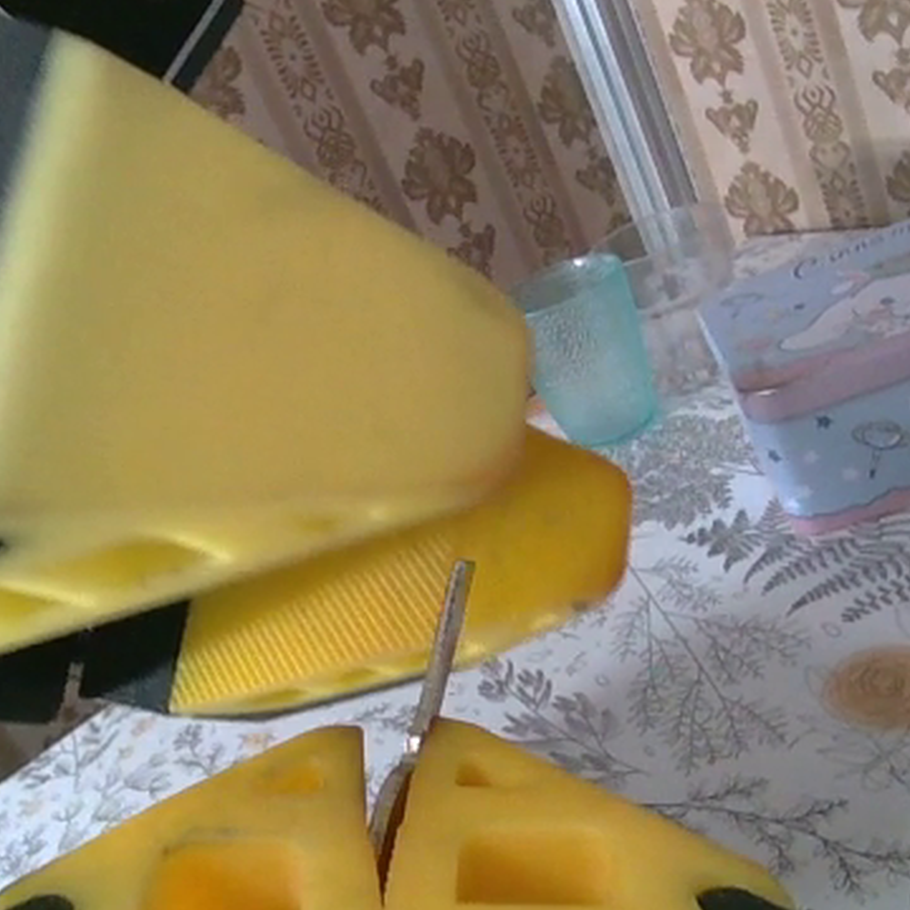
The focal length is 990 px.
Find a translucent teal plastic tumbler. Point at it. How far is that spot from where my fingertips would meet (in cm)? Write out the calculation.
Where the fingertips would meet: pixel (384, 784), depth: about 9.3 cm
Translucent teal plastic tumbler: pixel (592, 365), depth: about 54.9 cm
Ahead = object depth - fingertip depth = 54.9 - 9.3 = 45.6 cm
Right of the fingertips: about 12.2 cm
Down from the fingertips: about -6.0 cm
Straight-line distance = sqrt(ahead^2 + right^2 + down^2) = sqrt(45.6^2 + 12.2^2 + (-6.0)^2) = 47.6 cm
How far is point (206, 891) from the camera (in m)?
0.072
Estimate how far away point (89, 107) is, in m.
0.061
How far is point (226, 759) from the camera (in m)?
0.471
